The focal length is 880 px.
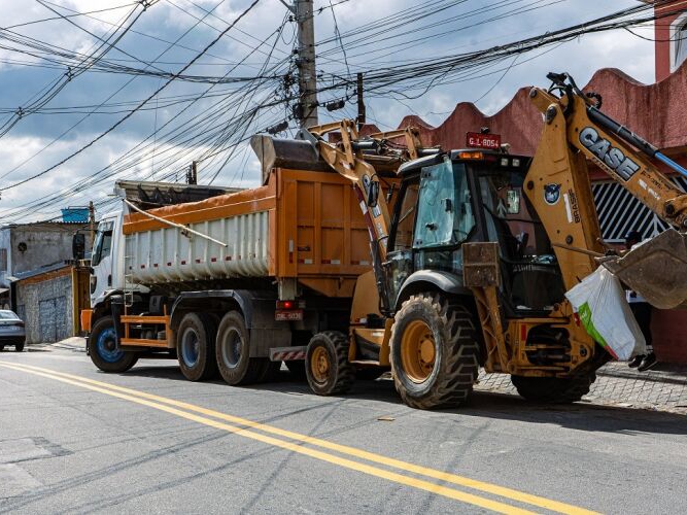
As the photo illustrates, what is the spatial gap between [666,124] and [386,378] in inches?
238

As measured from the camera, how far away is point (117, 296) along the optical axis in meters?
16.9

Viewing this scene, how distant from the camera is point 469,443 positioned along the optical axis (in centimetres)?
755

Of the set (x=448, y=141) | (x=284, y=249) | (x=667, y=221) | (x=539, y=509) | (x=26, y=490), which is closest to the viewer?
(x=539, y=509)

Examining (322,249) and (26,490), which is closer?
(26,490)

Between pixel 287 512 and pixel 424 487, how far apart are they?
102cm

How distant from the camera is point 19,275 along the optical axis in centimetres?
5243

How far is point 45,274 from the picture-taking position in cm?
4410

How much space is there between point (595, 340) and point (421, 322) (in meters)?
1.97

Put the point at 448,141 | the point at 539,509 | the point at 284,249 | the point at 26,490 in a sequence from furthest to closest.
the point at 448,141 → the point at 284,249 → the point at 26,490 → the point at 539,509

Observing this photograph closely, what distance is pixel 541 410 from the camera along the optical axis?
9855 millimetres

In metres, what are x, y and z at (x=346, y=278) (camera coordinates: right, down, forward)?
(0.04, 0.31, 12.74)

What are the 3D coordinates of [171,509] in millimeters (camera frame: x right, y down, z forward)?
(-1108, 1621, 5636)

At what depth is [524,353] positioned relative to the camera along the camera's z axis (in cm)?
926

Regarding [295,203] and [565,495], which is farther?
[295,203]

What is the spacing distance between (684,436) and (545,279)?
2.40 metres

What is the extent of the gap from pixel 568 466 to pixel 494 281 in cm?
305

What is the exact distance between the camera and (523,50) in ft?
47.1

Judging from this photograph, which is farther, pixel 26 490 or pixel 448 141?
pixel 448 141

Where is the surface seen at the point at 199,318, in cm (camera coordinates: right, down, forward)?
(-235, 100, 1427)

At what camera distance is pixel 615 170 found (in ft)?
29.3

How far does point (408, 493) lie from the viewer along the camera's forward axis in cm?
581

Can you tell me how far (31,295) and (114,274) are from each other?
32.5m
